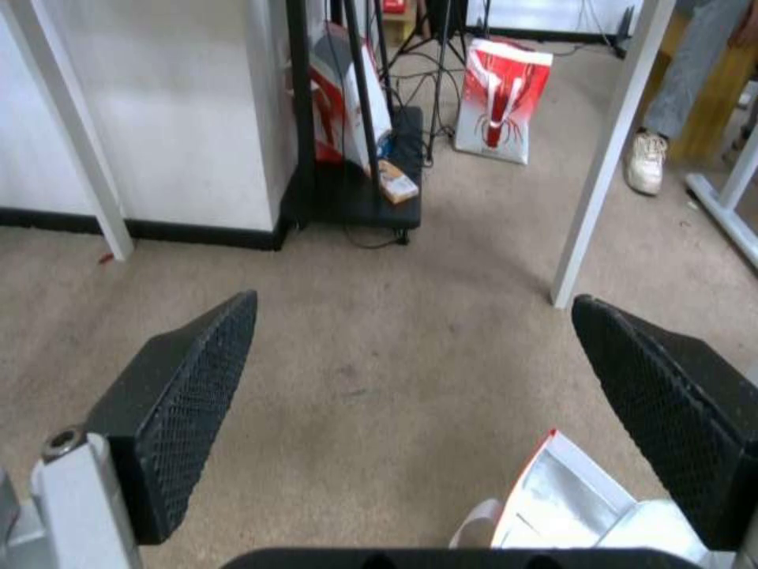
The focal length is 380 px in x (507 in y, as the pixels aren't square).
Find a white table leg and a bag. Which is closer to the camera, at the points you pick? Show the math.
White table leg: at (569, 259), depth: about 91.3 cm
Bag: at (506, 73), depth: about 132.7 cm
Comparison: 91.3 < 132.7
Answer: white table leg
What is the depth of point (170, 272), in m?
1.023
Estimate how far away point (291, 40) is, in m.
0.926
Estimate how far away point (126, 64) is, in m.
0.866
